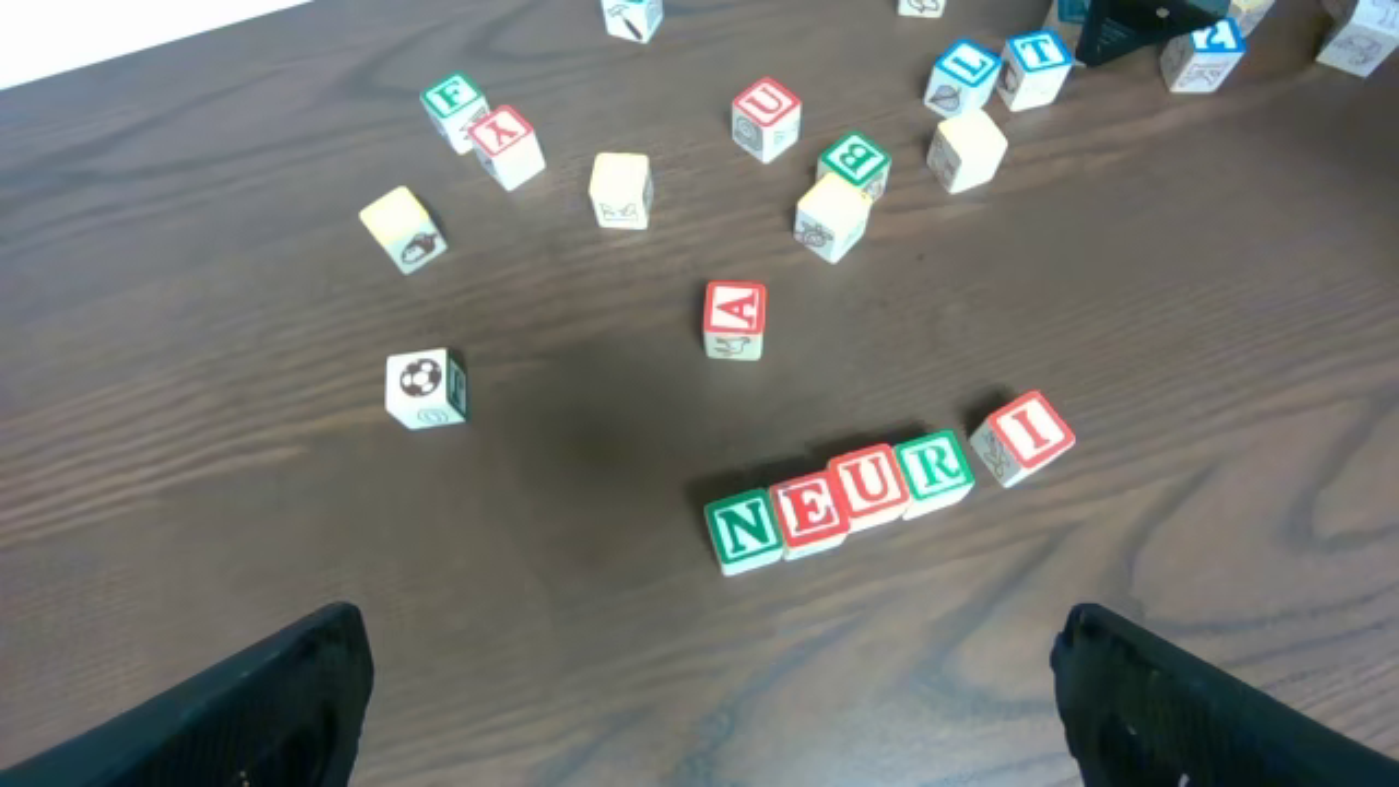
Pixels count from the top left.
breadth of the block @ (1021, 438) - 39 millimetres
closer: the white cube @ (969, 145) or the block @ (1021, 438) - the block
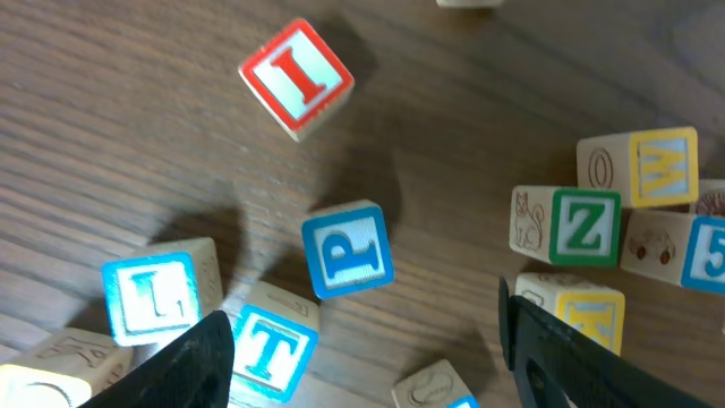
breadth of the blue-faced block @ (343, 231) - 30 millimetres
